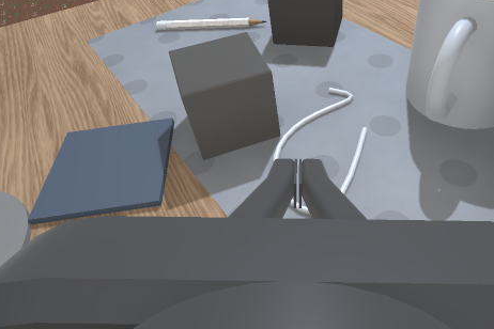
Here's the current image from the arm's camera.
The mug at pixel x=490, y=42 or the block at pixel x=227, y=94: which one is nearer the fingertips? the block
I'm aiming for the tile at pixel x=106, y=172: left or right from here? left
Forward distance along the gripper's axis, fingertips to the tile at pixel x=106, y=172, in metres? approximately 0.052 meters
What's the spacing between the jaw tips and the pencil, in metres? approximately 0.241 meters
